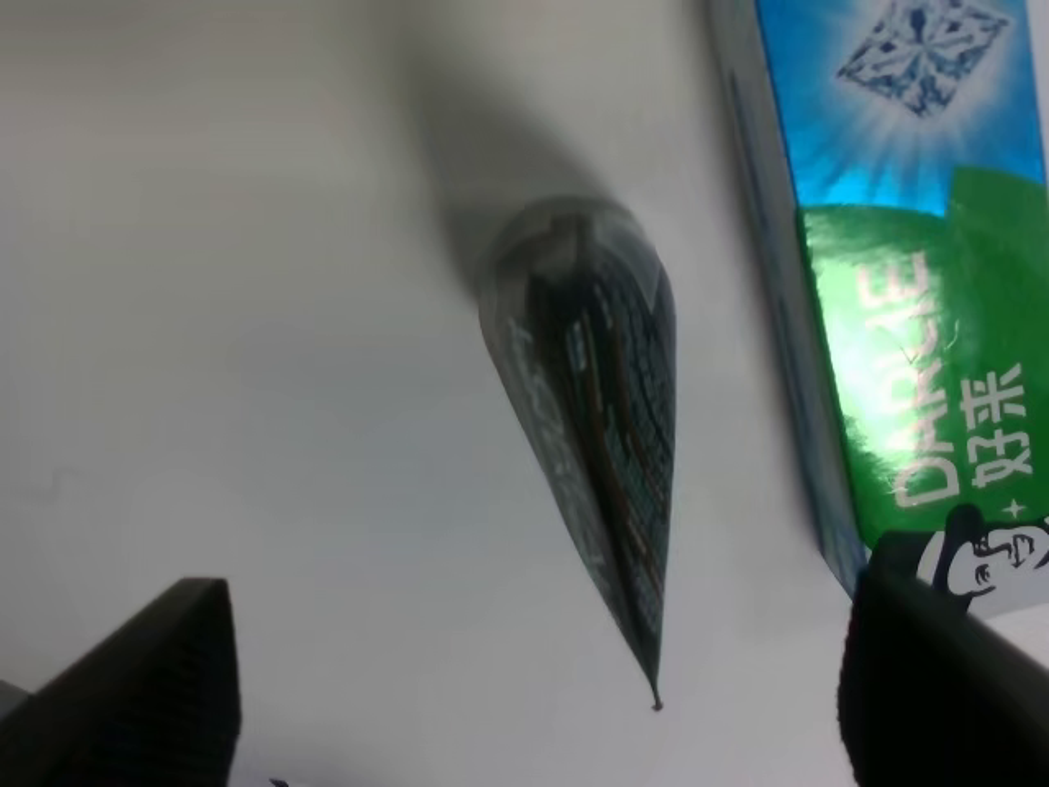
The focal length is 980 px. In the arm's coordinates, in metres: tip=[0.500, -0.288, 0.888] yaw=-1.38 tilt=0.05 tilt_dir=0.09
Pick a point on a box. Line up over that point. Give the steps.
Box: at (885, 246)
Going straight down, the gripper lands at: (546, 481)
Gap right in the picture ≈ 0.077 m
Gap up in the picture ≈ 0.026 m
Picture right, in the arm's axes = (cos(yaw), sin(yaw)) = (cos(-1.38), sin(-1.38)) = (0.190, -0.982)
Picture up, in the arm's axes = (-sin(yaw), cos(yaw)) = (0.982, 0.190)
Move = gap right * picture right + gap up * picture up = 0.077 * (0.190, -0.982) + 0.026 * (0.982, 0.190) = (0.040, -0.071) m
New position = tip + move = (0.500, -0.288) + (0.040, -0.071) = (0.540, -0.359) m
Distance to move = sqrt(0.040^2 + (-0.071)^2) = 0.081 m
Lined up to begin with (within 0.02 m)? 0.081 >= 0.02, so no
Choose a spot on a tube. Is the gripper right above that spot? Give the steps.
Tube: at (599, 412)
Going straight down, the gripper lands at: (546, 481)
Gap right in the picture ≈ 0.009 m
Gap up in the picture ≈ 0.013 m
Picture right, in the arm's axes = (cos(yaw), sin(yaw)) = (cos(-1.38), sin(-1.38)) = (0.190, -0.982)
Picture up, in the arm's axes = (-sin(yaw), cos(yaw)) = (0.982, 0.190)
Move = gap right * picture right + gap up * picture up = 0.009 * (0.190, -0.982) + 0.013 * (0.982, 0.190) = (0.014, -0.006) m
New position = tip + move = (0.500, -0.288) + (0.014, -0.006) = (0.514, -0.294) m
Distance to move = sqrt(0.014^2 + (-0.006)^2) = 0.015 m
Lined up (within 0.02 m)? 0.015 < 0.02, so yes
